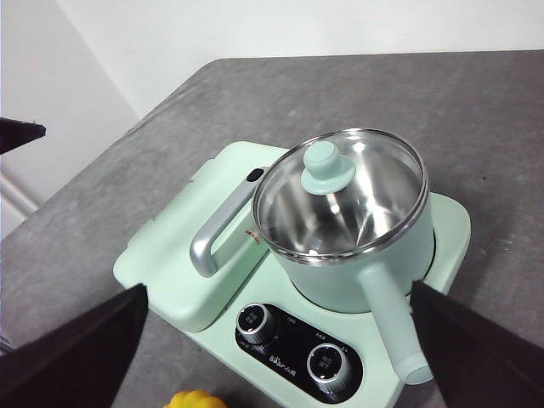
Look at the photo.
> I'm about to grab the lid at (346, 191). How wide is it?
6.1 inches
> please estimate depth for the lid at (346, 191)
12.9 inches
